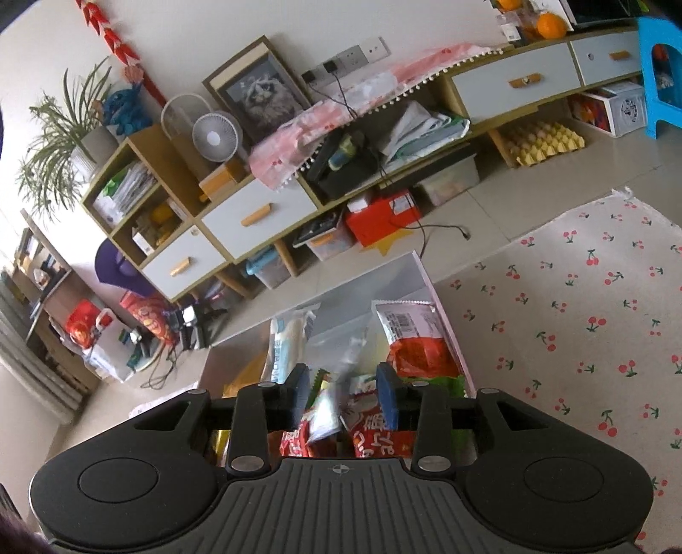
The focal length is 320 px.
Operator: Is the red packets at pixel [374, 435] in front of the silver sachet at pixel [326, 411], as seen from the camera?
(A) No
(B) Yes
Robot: B
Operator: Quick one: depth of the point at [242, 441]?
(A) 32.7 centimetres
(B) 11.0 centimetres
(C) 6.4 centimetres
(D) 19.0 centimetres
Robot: C
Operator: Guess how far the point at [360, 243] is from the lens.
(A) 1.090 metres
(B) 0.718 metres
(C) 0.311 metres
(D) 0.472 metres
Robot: A
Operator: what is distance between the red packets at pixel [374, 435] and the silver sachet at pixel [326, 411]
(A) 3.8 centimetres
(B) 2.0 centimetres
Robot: A
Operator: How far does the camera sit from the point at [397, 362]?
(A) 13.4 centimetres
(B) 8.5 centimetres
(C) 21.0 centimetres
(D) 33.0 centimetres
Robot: C
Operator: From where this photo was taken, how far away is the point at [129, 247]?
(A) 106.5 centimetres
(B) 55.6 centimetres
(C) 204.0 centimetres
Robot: A
